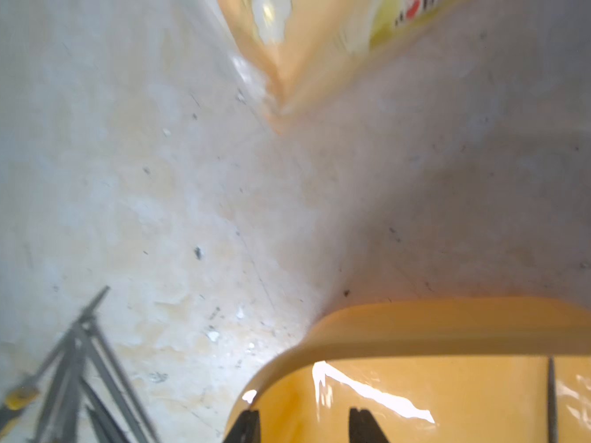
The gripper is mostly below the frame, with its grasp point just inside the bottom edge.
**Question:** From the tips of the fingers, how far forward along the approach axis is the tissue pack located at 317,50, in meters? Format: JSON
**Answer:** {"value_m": 0.057}

